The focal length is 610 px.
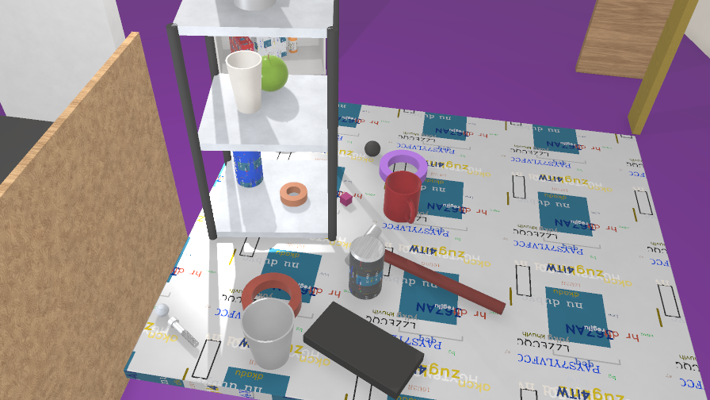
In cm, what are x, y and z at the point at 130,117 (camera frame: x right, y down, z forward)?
(-61.1, -22.5, 167.2)

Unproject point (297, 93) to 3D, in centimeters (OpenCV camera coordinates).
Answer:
(-11.9, -22.1, 127.3)

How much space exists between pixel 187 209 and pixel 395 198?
132.6 cm

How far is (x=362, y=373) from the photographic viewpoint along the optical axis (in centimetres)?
107.4

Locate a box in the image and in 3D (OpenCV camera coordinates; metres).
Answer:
[364,349], at (0.016, 0.268, 1.104)

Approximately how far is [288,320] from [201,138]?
376mm

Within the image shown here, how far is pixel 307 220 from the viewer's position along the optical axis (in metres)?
1.343

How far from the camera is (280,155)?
1525mm

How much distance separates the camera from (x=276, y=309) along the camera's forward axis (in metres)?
1.090

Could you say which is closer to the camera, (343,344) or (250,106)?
(343,344)

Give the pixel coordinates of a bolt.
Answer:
[182,331]

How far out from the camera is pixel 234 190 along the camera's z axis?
140.4 centimetres

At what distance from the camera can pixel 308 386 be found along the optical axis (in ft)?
3.525

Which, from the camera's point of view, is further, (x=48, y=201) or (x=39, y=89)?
(x=39, y=89)

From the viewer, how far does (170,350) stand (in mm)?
1120

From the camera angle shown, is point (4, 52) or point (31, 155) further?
point (4, 52)

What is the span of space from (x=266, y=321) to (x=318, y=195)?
1.242 ft

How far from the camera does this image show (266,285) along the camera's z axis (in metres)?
1.218

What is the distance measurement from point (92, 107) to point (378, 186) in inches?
28.03
